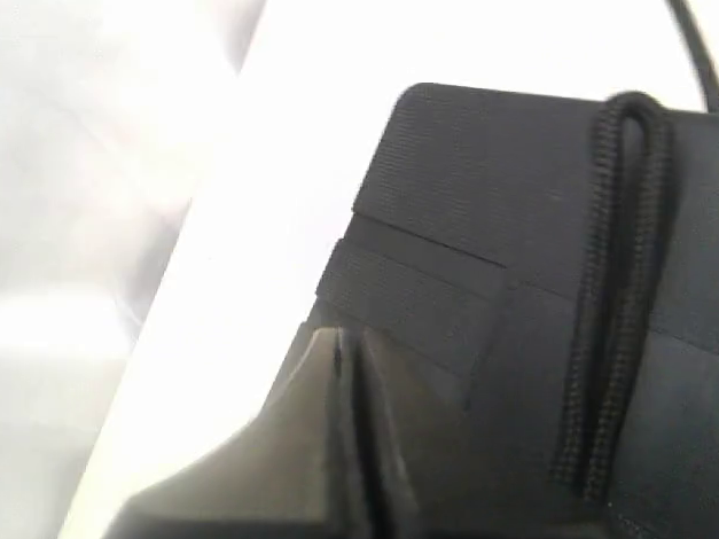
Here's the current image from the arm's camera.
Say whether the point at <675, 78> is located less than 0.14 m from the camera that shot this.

No

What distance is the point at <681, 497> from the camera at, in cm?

14.0 cm

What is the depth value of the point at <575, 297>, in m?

0.167 m

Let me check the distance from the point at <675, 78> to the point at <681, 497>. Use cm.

16.4 cm

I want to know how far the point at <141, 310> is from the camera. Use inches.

16.4 in

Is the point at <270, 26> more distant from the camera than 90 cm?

No

